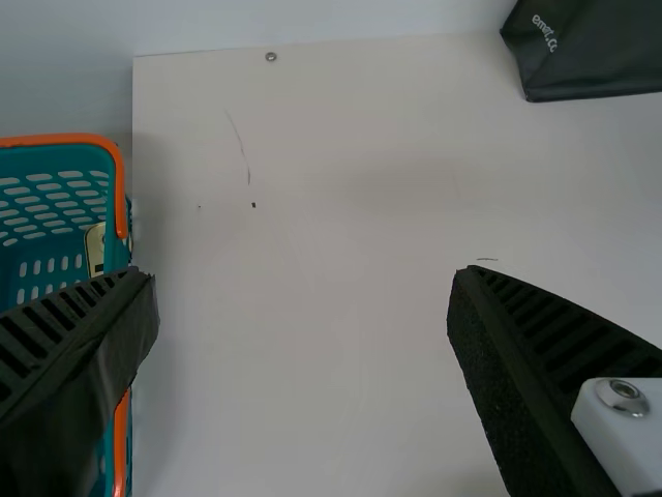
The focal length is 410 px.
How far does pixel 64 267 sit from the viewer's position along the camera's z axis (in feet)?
1.76

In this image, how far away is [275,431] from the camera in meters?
0.36

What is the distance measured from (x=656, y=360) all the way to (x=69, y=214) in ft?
1.91

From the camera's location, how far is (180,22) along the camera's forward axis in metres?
0.46

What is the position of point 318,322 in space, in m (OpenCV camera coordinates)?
(-0.013, 0.079, 0.397)

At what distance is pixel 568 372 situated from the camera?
0.07 m

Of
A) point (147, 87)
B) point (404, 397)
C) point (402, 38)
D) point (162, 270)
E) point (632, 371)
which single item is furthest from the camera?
point (402, 38)

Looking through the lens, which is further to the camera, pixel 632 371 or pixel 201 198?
pixel 201 198

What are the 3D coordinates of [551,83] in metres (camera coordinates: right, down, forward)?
(0.278, -0.200, 0.503)

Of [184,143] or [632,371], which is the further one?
[184,143]

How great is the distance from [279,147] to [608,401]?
0.43m

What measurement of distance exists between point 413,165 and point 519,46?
9.11 inches

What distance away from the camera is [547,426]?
0.07 metres

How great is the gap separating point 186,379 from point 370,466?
184 millimetres

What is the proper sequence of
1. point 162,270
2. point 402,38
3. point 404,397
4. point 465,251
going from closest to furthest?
point 404,397 < point 162,270 < point 465,251 < point 402,38

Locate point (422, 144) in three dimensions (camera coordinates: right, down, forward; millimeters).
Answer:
(109, -116, 479)

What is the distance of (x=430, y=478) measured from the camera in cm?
35.4

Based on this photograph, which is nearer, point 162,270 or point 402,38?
point 162,270

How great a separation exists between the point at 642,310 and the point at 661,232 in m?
0.10

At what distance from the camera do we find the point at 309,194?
0.45m

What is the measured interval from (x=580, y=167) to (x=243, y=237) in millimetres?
408

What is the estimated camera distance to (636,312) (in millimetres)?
423

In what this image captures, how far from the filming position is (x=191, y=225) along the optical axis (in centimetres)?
42.4
